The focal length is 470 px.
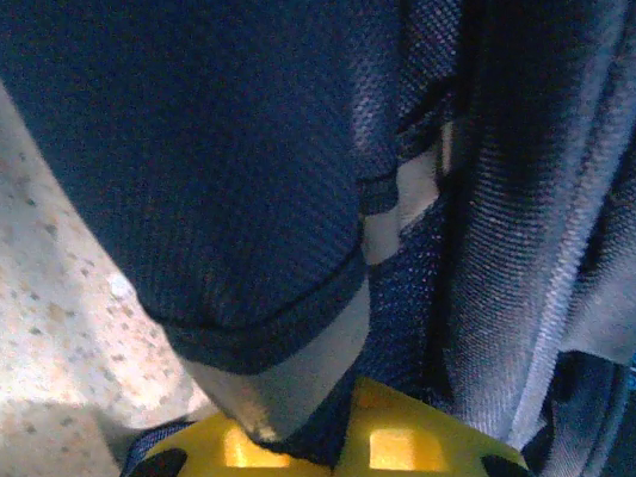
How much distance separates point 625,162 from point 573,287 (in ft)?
0.07

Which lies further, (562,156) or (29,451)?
(29,451)

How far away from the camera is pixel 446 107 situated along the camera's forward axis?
66 mm

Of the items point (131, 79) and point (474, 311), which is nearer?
point (131, 79)

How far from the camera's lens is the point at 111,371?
137 millimetres

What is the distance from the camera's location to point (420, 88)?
0.07m

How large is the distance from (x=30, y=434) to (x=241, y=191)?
11.7cm

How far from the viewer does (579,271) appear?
0.07 m

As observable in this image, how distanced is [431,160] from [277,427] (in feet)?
0.14

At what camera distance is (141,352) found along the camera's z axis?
14.4 centimetres

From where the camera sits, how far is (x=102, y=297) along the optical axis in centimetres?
13.0

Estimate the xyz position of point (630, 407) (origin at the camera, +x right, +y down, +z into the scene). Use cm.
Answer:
(43.4, 23.4, 63.1)

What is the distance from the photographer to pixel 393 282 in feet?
0.26

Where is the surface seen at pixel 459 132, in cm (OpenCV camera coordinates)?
(2.1, -1.5, 6.7)

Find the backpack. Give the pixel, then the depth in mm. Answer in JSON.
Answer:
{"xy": [245, 128], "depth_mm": 45}

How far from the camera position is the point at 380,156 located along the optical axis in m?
0.06

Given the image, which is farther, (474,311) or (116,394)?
(116,394)

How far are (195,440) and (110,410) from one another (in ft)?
0.29
